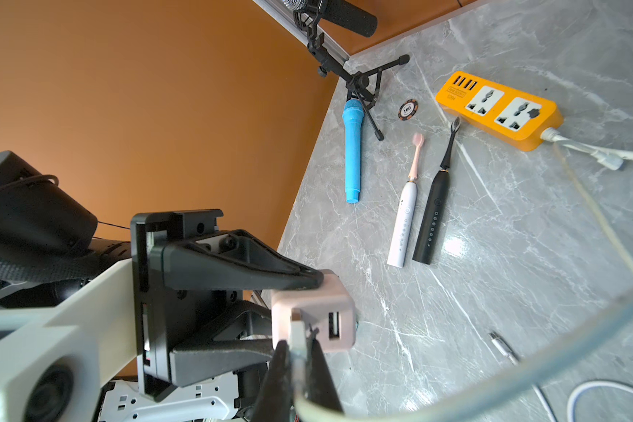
<question>Do you know how far the fingertips are from the power strip?
Options: 15.0 inches | 23.6 inches</question>
<answer>15.0 inches</answer>
